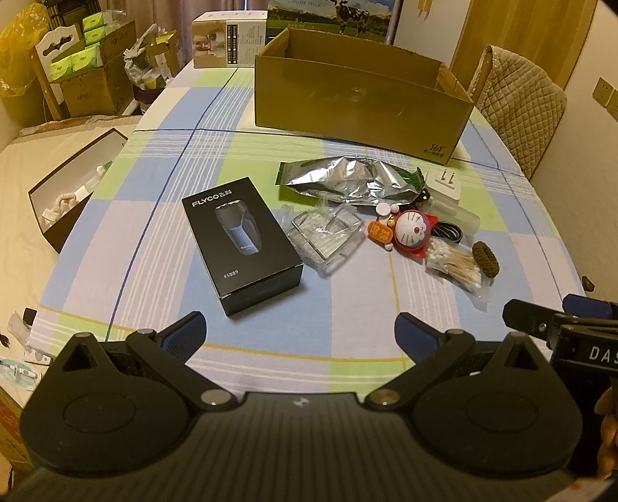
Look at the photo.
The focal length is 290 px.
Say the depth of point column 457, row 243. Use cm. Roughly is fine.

It's 32 centimeters away.

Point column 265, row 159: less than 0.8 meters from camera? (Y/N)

Y

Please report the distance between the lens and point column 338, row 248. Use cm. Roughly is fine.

30 centimeters or so.

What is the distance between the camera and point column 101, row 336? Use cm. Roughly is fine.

Roughly 23 centimeters.

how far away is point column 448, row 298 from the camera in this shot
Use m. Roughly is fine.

0.29 meters from the camera.

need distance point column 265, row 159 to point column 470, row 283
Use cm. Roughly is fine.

I get 32 centimeters.

